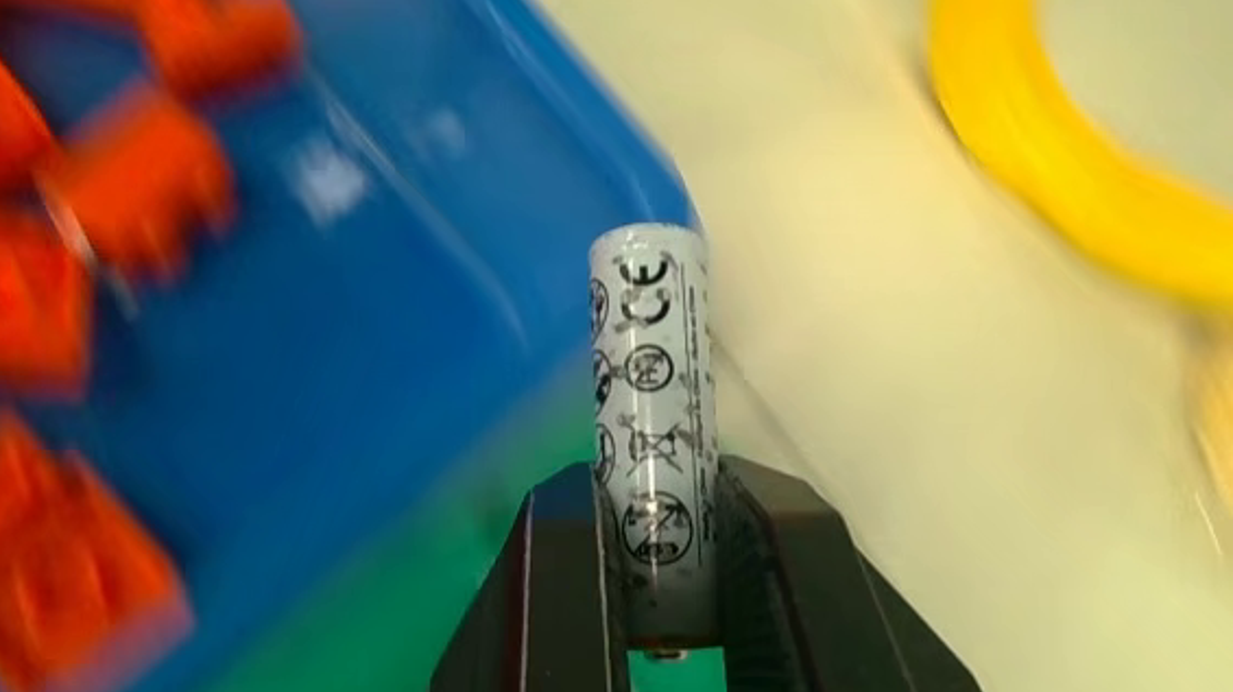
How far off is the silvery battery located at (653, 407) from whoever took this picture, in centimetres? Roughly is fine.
9 cm.

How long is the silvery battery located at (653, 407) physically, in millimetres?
48 mm.

